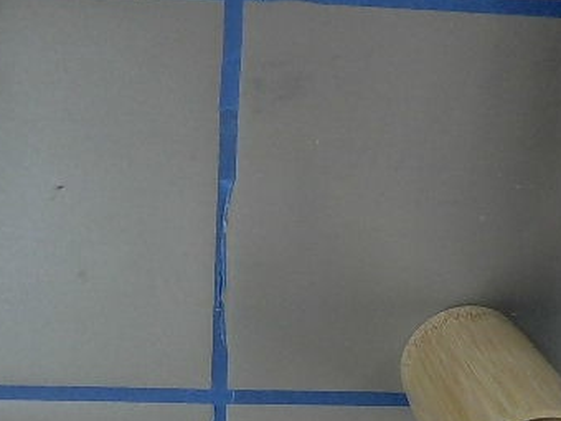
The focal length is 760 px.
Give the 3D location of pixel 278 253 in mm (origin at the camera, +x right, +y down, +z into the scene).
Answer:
(-1, 25, 445)

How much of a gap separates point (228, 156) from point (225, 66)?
0.048 meters

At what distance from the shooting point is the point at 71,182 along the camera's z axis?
42.9cm

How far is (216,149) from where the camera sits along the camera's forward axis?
0.427m

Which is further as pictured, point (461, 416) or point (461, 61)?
point (461, 61)

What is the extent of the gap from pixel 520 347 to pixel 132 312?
8.76 inches

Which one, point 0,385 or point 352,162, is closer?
point 352,162

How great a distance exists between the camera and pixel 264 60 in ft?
1.362

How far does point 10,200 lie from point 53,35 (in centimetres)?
9.4

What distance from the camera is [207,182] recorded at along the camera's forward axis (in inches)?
17.00

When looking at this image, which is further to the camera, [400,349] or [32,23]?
[400,349]

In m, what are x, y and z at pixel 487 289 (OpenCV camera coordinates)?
(0.125, 0.048, 0.456)

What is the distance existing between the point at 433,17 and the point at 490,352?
18.1 cm

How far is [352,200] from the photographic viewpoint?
0.438m

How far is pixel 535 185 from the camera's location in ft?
1.441

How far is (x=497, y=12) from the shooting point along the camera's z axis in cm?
41.2

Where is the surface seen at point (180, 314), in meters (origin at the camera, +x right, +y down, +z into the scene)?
(-0.059, 0.062, 0.452)

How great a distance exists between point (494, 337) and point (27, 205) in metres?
0.270

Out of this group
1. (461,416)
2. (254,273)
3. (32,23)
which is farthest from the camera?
(254,273)

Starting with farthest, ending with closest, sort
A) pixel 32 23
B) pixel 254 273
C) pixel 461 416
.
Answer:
pixel 254 273, pixel 32 23, pixel 461 416

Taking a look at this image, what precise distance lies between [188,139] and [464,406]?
8.01 inches

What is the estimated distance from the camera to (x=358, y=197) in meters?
0.437

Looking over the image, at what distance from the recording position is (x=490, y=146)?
0.432 meters
